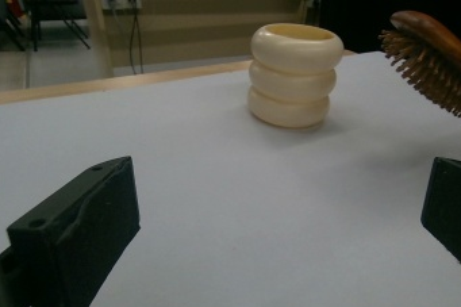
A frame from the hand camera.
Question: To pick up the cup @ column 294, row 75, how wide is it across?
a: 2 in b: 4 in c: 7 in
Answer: b

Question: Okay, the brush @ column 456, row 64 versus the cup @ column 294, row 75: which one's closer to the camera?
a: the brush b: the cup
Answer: a

